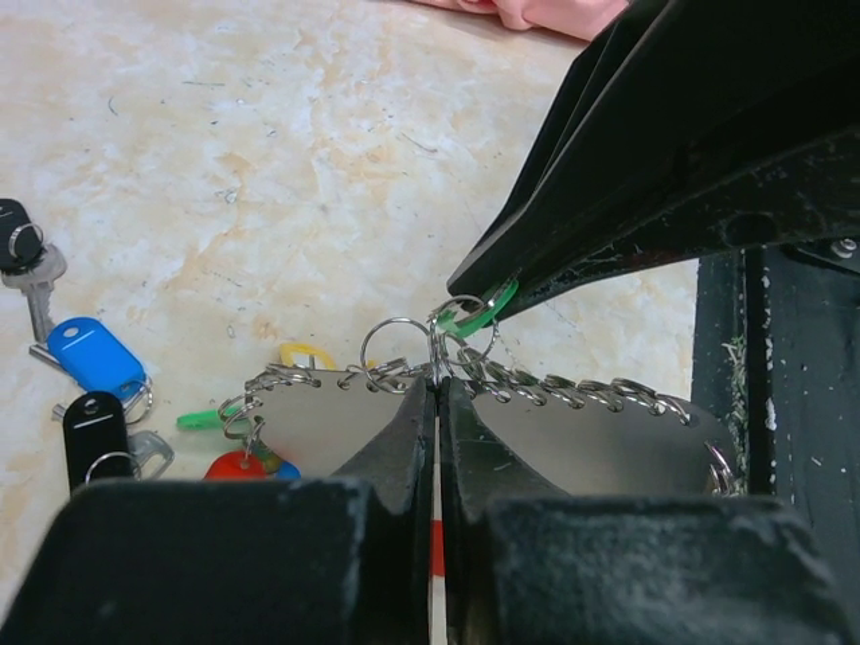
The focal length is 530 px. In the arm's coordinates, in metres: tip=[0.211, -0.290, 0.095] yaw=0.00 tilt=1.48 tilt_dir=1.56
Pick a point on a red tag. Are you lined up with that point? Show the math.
Red tag: pixel (231, 466)
Where the gripper would land if it went straight down: (417, 484)
Offset right in the image ≈ -0.072 m
Offset up in the image ≈ -0.001 m
Image right, in the arm's axes = (cos(yaw), sin(yaw)) = (cos(0.00), sin(0.00)) = (1.000, 0.000)
Image up, in the arm's axes = (-sin(yaw), cos(yaw)) = (0.000, 1.000)
Move = offset right * image right + offset up * image up = -0.072 * (1.000, 0.000) + (-0.001) * (0.000, 1.000) = (-0.072, -0.001) m
Goal = tip + move = (0.211, -0.290) + (-0.072, -0.001) = (0.139, -0.291) m
Distance to move = sqrt((-0.072)^2 + (-0.001)^2) = 0.072 m
Lined up (within 0.02 m)? 0.072 >= 0.02, so no
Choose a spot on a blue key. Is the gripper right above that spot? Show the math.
Blue key: pixel (82, 343)
Where the gripper would land if it went straight down: (417, 484)
Offset right in the image ≈ -0.145 m
Offset up in the image ≈ 0.049 m
Image right, in the arm's axes = (cos(yaw), sin(yaw)) = (cos(0.00), sin(0.00)) = (1.000, 0.000)
Image up, in the arm's axes = (-sin(yaw), cos(yaw)) = (0.000, 1.000)
Move = offset right * image right + offset up * image up = -0.145 * (1.000, 0.000) + 0.049 * (0.000, 1.000) = (-0.145, 0.049) m
Goal = tip + move = (0.211, -0.290) + (-0.145, 0.049) = (0.066, -0.241) m
Distance to move = sqrt((-0.145)^2 + 0.049^2) = 0.153 m
Lined up (within 0.02 m)? 0.153 >= 0.02, so no
